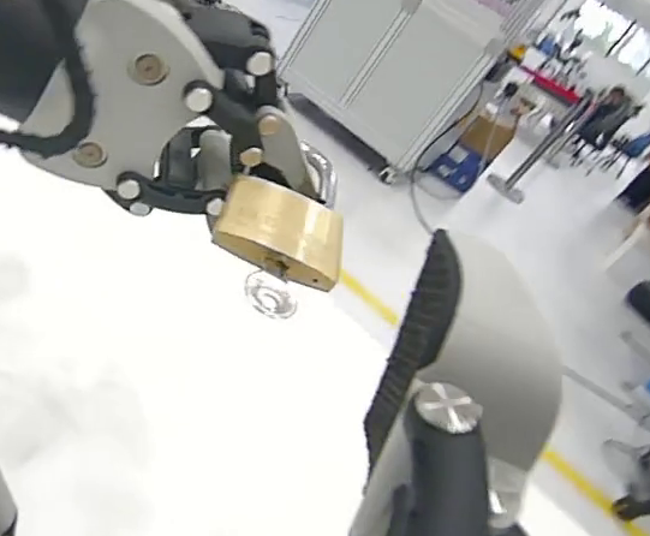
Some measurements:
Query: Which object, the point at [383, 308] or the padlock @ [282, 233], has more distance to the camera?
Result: the point at [383, 308]
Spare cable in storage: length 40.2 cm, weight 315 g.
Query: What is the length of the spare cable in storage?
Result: 40.2 cm
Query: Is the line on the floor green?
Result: No, the line on the floor is yellow.
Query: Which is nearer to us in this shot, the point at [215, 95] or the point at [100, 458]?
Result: the point at [215, 95]
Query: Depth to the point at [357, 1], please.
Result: 3130 millimetres
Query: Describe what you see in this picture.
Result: A robotic gripper holds a brass padlock above a bright white surface, with another gripper finger in the foreground and a cluttered workshop or lab behind.
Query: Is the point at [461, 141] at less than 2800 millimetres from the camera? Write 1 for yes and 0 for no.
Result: 0
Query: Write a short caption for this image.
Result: A robot gripper holding a brass padlock in a busy lab.
